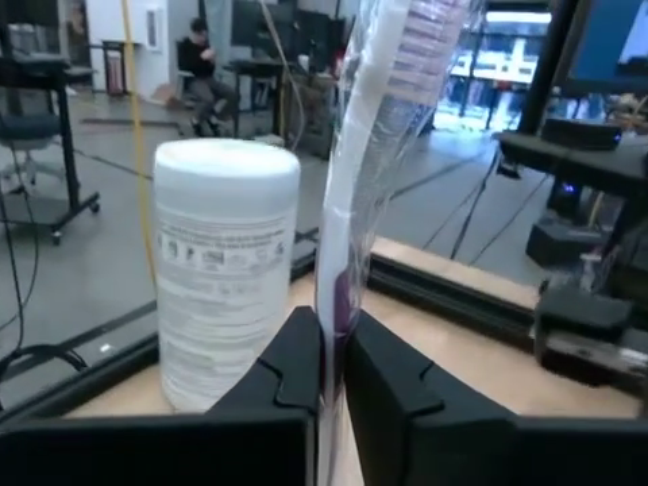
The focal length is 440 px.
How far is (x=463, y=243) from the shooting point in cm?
305.3

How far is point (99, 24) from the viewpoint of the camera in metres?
4.800

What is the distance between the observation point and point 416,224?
3.293 m

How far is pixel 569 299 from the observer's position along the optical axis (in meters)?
0.201

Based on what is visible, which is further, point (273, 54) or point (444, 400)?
point (273, 54)

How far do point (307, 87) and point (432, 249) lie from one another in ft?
7.313

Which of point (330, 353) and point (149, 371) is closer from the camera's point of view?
point (330, 353)

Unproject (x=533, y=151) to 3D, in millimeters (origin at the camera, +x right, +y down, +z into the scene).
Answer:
(462, -202, 1006)

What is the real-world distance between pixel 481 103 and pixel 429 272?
15.518ft

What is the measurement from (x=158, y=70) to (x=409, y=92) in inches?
235.07

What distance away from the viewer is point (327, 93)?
13.800 feet

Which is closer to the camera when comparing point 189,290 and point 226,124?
point 189,290

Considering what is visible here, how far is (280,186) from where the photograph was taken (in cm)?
29.7

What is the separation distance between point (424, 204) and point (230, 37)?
2.676m

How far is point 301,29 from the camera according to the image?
14.765ft

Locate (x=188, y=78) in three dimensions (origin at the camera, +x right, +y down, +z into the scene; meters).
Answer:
(-1.429, -1.720, 4.492)

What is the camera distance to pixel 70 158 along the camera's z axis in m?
2.507
